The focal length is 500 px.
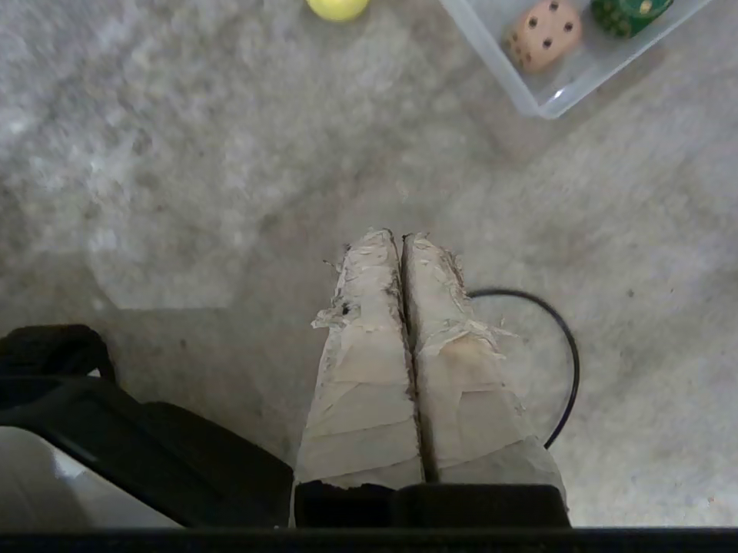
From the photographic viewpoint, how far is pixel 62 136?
50.1 centimetres

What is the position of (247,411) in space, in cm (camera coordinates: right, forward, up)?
(-13.8, 55.5, -15.3)

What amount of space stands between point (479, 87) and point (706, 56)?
0.718 feet

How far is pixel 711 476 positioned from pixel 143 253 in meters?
0.68

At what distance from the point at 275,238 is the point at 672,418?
1.570 feet

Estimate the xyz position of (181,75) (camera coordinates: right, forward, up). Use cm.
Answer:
(-18.9, 48.9, 20.2)

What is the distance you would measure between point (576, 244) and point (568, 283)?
4.1 cm

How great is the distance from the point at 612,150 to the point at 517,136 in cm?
9.5

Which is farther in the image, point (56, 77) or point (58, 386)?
point (56, 77)

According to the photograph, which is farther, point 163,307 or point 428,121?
point 163,307

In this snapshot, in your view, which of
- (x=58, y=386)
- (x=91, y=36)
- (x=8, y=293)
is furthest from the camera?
(x=8, y=293)

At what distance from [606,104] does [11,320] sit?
67.5 cm

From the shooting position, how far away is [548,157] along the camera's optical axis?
1.633 feet

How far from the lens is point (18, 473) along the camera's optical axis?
29.0 centimetres

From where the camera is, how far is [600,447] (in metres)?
0.56

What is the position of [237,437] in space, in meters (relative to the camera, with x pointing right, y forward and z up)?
(-0.148, 0.546, -0.180)

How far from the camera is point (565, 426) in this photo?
553mm

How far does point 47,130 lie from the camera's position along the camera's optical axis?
50.1 centimetres

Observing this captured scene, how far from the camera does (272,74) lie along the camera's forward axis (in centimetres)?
48.8

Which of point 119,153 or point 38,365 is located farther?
point 119,153

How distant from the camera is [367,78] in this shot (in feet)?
1.60

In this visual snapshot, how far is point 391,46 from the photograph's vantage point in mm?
482

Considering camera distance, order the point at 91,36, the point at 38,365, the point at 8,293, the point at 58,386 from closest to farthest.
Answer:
the point at 58,386 < the point at 38,365 < the point at 91,36 < the point at 8,293
